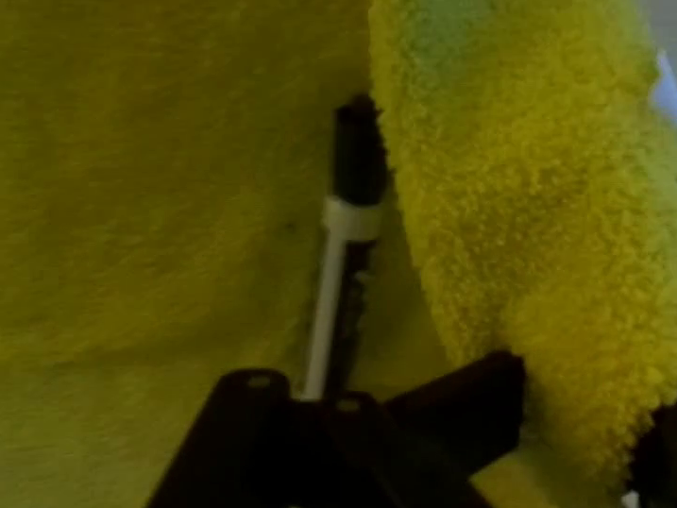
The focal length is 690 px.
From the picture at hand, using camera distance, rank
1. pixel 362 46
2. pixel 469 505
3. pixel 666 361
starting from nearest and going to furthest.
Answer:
pixel 469 505 < pixel 666 361 < pixel 362 46

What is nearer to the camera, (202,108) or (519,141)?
(519,141)

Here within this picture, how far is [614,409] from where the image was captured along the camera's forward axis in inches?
4.61

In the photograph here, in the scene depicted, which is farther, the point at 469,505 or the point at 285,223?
the point at 285,223

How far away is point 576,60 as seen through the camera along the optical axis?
0.429 ft

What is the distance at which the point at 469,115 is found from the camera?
0.448 feet

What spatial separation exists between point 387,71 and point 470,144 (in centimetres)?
2.2

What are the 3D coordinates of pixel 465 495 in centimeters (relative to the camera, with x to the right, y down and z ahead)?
(1.8, 3.4, 9.6)

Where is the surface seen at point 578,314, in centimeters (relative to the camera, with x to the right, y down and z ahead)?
(4.5, 1.2, 12.8)

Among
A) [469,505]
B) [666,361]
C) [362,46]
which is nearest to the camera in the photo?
[469,505]

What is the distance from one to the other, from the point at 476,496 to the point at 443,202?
6.5 cm

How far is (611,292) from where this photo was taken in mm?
124

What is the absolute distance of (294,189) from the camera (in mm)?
195

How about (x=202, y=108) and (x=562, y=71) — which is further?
(x=202, y=108)

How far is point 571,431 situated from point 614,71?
0.222 ft

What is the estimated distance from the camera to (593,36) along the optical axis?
0.130 m

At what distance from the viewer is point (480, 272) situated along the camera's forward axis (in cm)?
14.2

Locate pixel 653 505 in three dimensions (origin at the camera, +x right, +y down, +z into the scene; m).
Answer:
(0.041, 0.033, 0.087)

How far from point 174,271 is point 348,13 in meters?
0.089

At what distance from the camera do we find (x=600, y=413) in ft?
0.397

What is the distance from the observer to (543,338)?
0.440 feet

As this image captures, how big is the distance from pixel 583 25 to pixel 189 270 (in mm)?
128

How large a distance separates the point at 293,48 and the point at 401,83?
5.1cm
